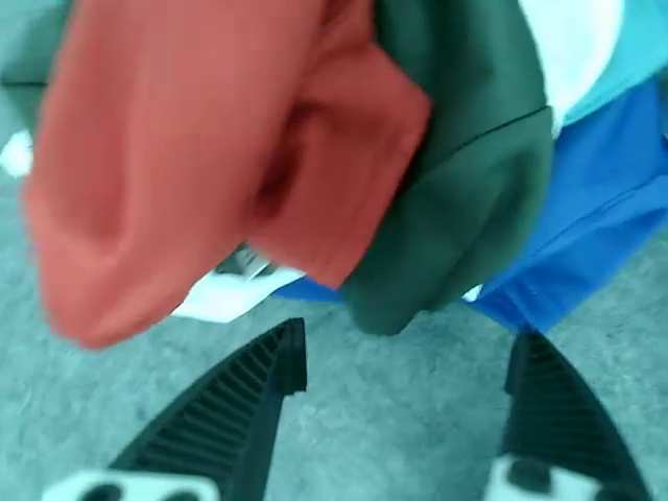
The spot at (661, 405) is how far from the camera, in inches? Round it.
9 inches
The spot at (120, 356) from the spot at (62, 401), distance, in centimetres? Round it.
5 centimetres
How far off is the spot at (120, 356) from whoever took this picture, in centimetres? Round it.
27 centimetres
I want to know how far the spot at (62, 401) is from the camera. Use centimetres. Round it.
27 centimetres
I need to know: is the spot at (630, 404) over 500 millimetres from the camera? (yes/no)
No
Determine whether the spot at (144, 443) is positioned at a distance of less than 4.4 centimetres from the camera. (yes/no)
No
